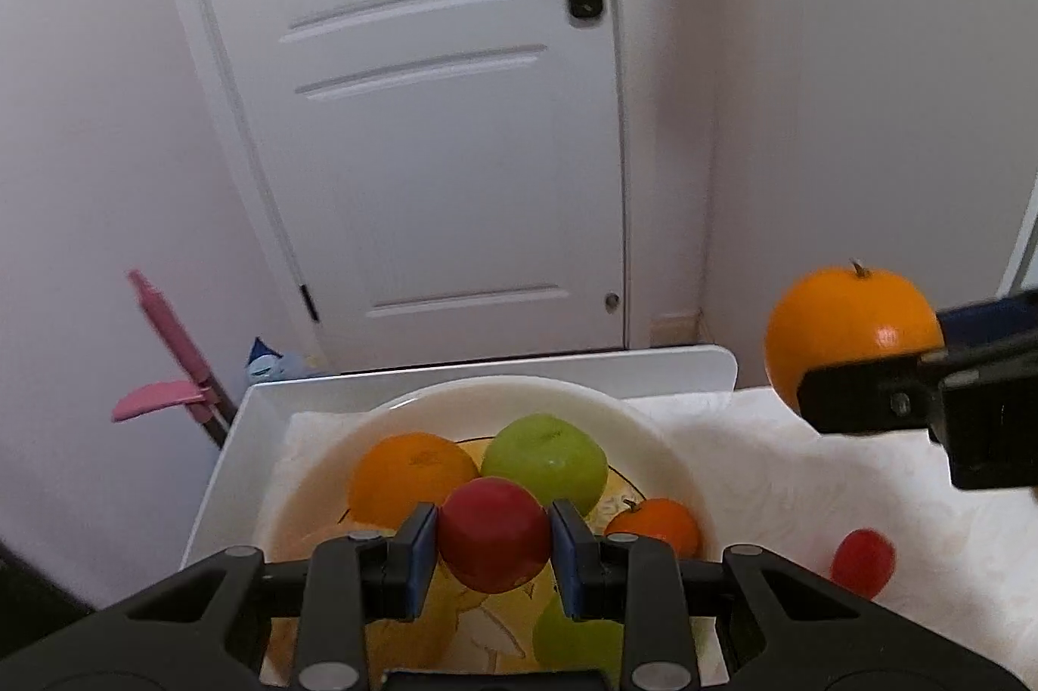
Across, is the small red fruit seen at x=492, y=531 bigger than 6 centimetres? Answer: no
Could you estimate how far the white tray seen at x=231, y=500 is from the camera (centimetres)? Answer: approx. 26.1 centimetres
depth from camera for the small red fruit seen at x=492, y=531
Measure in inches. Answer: approx. 5.4 inches
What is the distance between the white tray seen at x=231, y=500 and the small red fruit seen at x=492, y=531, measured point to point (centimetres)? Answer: approx. 18.4 centimetres
